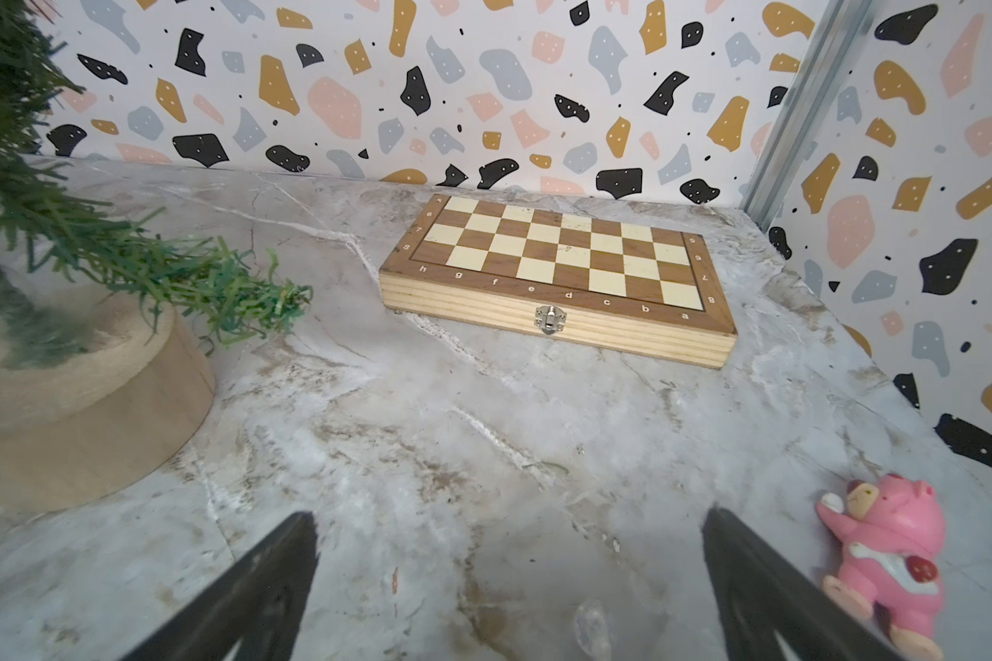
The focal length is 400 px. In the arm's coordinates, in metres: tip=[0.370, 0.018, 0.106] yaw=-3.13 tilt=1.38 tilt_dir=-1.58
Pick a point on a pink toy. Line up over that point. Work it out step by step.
Pink toy: pixel (889, 553)
Where the gripper would land: (495, 653)
Offset right in the picture ≈ 0.161 m
Offset up in the picture ≈ 0.028 m
Picture right, in the arm's axes = (cos(yaw), sin(yaw)) = (cos(-3.13), sin(-3.13)) = (-1.000, -0.012)
Picture up, in the arm's axes = (-sin(yaw), cos(yaw)) = (0.012, -1.000)
Move = offset right * picture right + offset up * picture up = 0.161 * (-1.000, -0.012) + 0.028 * (0.012, -1.000) = (-0.161, -0.030) m
New position = tip + move = (0.370, 0.018) + (-0.161, -0.030) = (0.209, -0.012) m
Distance to move = sqrt((-0.161)^2 + (-0.030)^2) = 0.164 m
Already lined up (within 0.02 m)? 0.164 >= 0.02, so no
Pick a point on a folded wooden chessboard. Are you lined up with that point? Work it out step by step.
Folded wooden chessboard: pixel (560, 268)
Where the gripper would land: (495, 653)
Offset right in the picture ≈ 0.038 m
Offset up in the picture ≈ 0.199 m
Picture right, in the arm's axes = (cos(yaw), sin(yaw)) = (cos(-3.13), sin(-3.13)) = (-1.000, -0.012)
Picture up, in the arm's axes = (-sin(yaw), cos(yaw)) = (0.012, -1.000)
Move = offset right * picture right + offset up * picture up = 0.038 * (-1.000, -0.012) + 0.199 * (0.012, -1.000) = (-0.036, -0.199) m
New position = tip + move = (0.370, 0.018) + (-0.036, -0.199) = (0.334, -0.181) m
Distance to move = sqrt((-0.036)^2 + (-0.199)^2) = 0.202 m
Lined up (within 0.02 m)? 0.202 >= 0.02, so no
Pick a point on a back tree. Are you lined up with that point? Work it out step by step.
Back tree: pixel (169, 280)
Where the gripper would land: (495, 653)
Offset right in the picture ≈ -0.124 m
Offset up in the picture ≈ 0.071 m
Picture right, in the arm's axes = (cos(yaw), sin(yaw)) = (cos(-3.13), sin(-3.13)) = (-1.000, -0.012)
Picture up, in the arm's axes = (-sin(yaw), cos(yaw)) = (0.012, -1.000)
Move = offset right * picture right + offset up * picture up = -0.124 * (-1.000, -0.012) + 0.071 * (0.012, -1.000) = (0.125, -0.070) m
New position = tip + move = (0.370, 0.018) + (0.125, -0.070) = (0.495, -0.052) m
Distance to move = sqrt(0.125^2 + (-0.070)^2) = 0.143 m
Lined up (within 0.02 m)? 0.143 >= 0.02, so no
